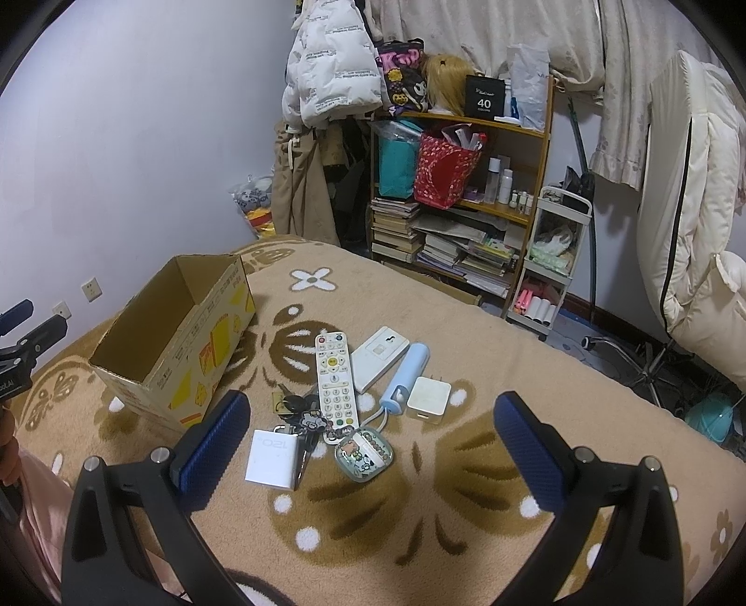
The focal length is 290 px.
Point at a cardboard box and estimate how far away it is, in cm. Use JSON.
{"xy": [154, 377], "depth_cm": 21.9}
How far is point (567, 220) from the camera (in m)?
0.899
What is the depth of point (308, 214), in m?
1.282
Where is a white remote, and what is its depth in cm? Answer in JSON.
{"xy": [332, 354], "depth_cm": 36.3}
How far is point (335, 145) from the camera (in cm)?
110.9
